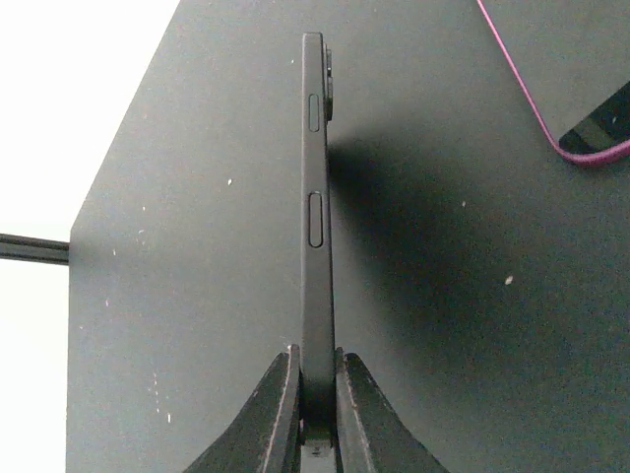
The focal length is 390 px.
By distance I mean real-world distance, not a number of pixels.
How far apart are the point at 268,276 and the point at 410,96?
120 mm

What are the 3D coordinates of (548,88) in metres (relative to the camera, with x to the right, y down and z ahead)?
(0.073, -0.047, 0.120)

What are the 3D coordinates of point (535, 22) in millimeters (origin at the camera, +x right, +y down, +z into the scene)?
(72, -71, 126)

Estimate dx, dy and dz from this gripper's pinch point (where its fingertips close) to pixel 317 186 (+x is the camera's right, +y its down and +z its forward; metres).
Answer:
(0.000, -0.047, 0.006)

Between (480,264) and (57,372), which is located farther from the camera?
(57,372)

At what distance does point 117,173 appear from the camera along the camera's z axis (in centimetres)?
47.8

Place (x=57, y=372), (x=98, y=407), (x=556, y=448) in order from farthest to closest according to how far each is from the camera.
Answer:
(x=57, y=372)
(x=98, y=407)
(x=556, y=448)

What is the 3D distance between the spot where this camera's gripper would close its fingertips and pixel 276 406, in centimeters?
3.1

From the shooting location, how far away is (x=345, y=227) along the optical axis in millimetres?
183

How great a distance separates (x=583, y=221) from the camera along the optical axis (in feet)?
0.373

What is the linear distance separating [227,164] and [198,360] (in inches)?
5.41

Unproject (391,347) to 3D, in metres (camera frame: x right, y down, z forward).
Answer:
(0.030, 0.043, 0.154)

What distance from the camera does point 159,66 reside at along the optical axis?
42.5 cm

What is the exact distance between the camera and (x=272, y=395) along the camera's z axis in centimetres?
6.9

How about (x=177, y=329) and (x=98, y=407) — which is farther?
(x=98, y=407)

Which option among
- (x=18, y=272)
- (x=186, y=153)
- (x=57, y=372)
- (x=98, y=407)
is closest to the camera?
(x=186, y=153)

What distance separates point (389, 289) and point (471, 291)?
34 mm

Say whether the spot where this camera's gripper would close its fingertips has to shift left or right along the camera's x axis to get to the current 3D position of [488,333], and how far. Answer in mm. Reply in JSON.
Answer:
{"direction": "right", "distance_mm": 57}

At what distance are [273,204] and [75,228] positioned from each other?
0.518m

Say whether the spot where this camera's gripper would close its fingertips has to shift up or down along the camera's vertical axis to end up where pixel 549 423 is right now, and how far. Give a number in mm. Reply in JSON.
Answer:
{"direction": "down", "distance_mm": 20}

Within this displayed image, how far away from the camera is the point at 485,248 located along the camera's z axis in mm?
133

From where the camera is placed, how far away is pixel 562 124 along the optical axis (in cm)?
11.6

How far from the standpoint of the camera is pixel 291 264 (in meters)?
0.207

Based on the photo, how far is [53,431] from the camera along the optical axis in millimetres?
510

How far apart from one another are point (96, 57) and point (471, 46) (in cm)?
44.1

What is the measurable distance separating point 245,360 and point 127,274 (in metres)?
0.230

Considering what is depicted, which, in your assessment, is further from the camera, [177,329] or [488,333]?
[177,329]
